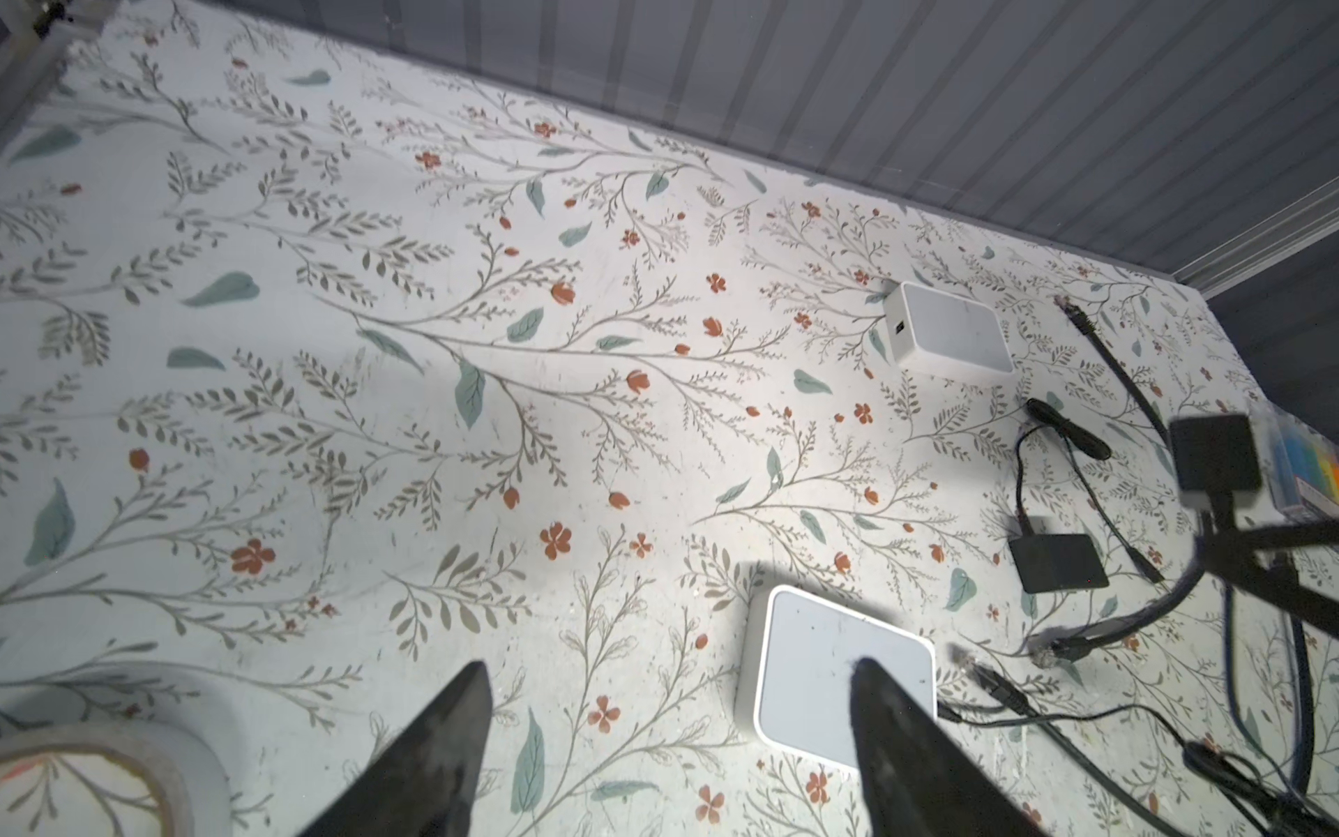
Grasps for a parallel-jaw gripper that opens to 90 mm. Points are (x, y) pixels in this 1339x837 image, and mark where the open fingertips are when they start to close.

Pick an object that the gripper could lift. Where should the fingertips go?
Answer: [[1040, 521], [1043, 614]]

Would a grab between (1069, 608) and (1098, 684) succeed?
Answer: Yes

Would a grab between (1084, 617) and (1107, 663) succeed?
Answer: Yes

